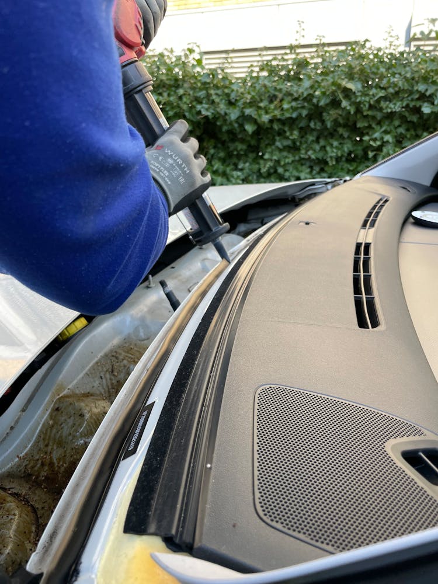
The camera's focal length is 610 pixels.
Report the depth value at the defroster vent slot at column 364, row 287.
89.0 cm.
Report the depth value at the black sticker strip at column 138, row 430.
70.4 cm.
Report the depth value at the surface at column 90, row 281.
62.6 cm.
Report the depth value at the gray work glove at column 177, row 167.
84.5 cm.
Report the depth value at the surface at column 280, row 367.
71.0 cm.
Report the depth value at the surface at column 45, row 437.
94.4 cm.
